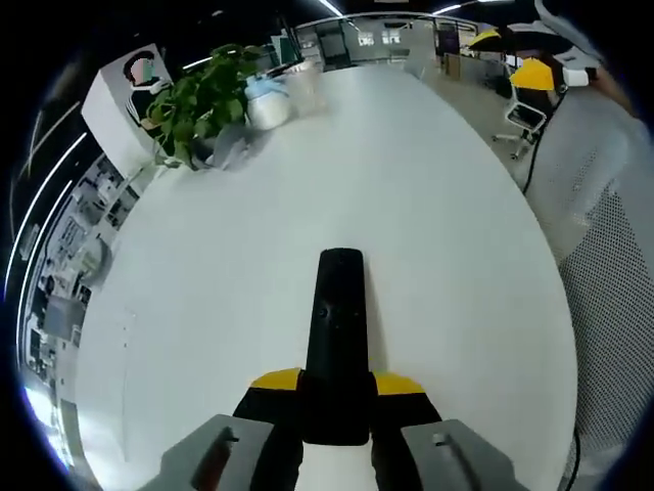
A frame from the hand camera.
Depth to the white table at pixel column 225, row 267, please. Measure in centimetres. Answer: 22.3 centimetres
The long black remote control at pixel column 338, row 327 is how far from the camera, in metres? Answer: 0.120 metres
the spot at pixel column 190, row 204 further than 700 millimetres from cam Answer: Nope
